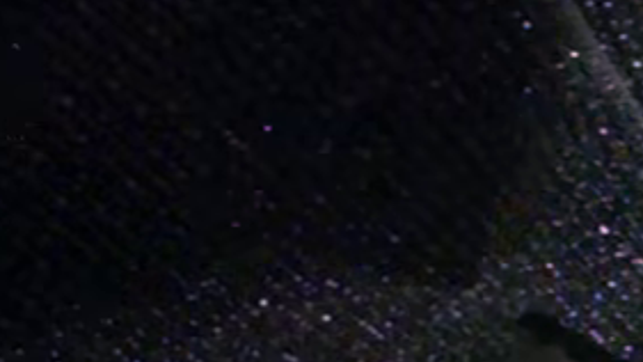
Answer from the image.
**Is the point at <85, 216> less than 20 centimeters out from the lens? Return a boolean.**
true

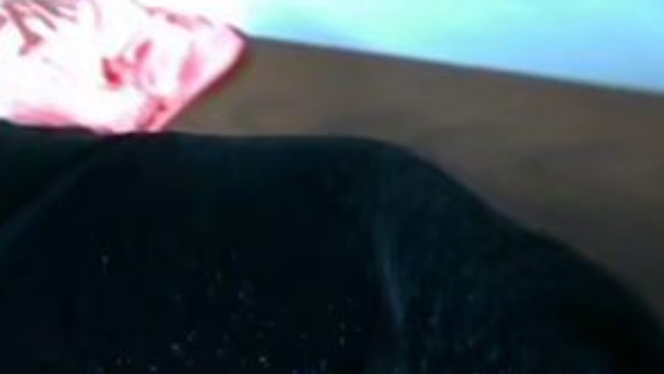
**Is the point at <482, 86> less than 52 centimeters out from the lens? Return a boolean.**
false

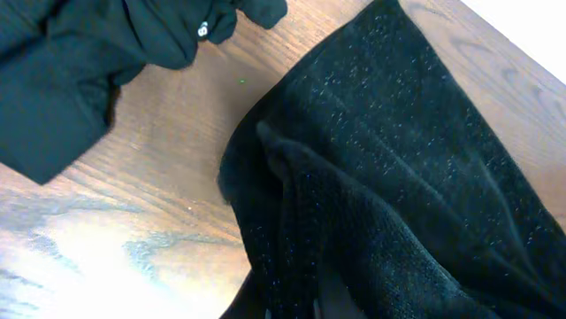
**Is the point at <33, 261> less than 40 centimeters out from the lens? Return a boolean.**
true

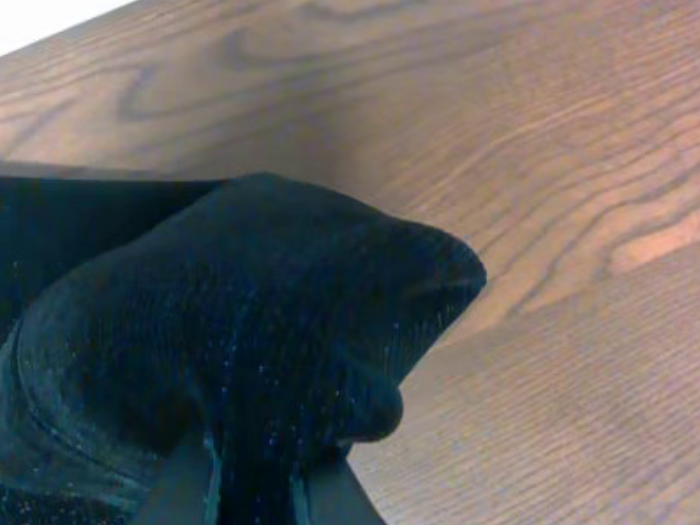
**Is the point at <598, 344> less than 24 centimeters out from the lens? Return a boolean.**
false

